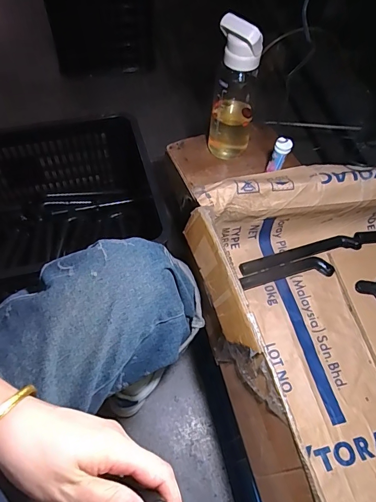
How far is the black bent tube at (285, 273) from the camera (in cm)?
71.6
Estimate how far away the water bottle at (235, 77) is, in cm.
77.6
